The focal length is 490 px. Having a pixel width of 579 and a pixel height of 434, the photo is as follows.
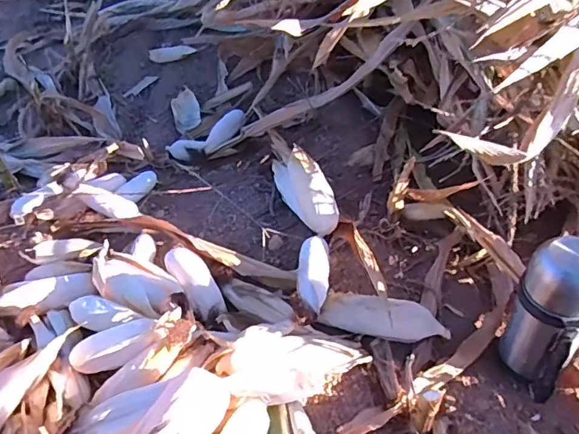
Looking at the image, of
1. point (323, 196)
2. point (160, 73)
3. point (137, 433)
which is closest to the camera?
point (137, 433)

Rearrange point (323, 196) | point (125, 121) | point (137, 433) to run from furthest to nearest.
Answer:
point (125, 121) → point (323, 196) → point (137, 433)

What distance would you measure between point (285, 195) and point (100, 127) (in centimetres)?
69.7

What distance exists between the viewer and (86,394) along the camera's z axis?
756mm

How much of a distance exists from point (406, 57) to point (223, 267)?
679mm

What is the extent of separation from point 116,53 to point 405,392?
158.9cm

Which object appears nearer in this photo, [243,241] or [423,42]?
[243,241]

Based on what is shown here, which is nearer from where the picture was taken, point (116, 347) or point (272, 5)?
point (116, 347)

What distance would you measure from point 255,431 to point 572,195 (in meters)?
0.74

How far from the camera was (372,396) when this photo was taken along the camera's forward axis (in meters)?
0.77

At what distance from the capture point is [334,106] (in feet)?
4.31

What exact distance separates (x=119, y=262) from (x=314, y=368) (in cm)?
40.8

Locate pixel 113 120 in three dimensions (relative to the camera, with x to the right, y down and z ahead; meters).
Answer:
(-0.527, -0.290, 1.419)

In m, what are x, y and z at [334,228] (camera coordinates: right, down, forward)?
(0.087, 0.023, 0.967)

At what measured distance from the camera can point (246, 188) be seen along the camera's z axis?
3.770ft

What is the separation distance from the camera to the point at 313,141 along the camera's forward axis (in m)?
1.22

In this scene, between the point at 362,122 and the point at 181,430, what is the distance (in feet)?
2.93

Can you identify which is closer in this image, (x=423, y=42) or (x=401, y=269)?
(x=401, y=269)

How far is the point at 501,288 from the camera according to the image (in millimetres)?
880

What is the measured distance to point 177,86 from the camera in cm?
156.5

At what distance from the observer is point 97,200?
3.447 ft

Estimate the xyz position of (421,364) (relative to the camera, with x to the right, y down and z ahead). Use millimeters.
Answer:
(215, 242, 817)

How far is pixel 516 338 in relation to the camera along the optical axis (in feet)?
2.56
